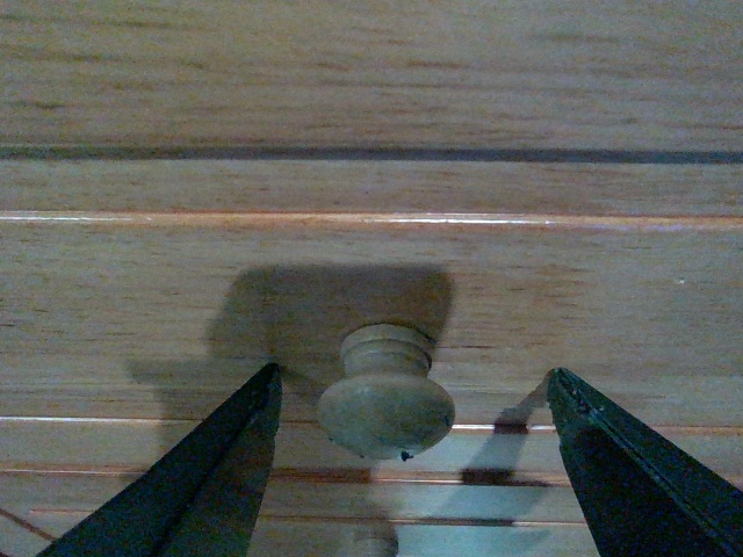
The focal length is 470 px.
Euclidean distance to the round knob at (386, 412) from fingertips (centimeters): 2.5
